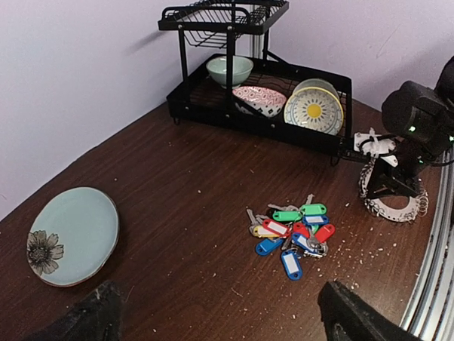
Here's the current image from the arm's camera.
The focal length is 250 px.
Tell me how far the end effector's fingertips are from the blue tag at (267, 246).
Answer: about 11.8 in
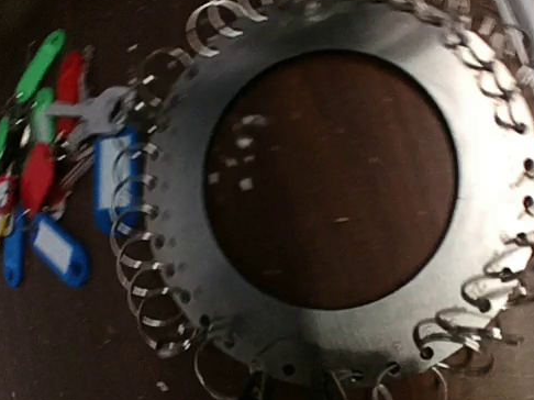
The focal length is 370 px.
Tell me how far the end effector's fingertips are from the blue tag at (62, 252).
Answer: about 4.8 in
